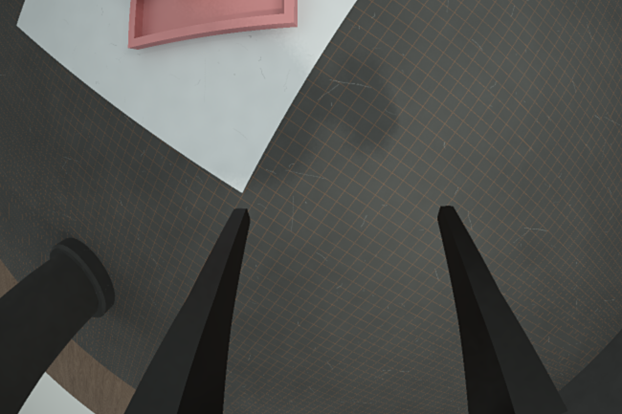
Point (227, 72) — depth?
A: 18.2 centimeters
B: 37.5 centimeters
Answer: A
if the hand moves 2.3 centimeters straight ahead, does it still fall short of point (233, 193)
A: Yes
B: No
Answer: A
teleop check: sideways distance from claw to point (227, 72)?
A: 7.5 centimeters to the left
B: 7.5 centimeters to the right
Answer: A
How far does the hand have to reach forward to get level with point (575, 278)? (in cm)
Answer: 1.2 centimeters
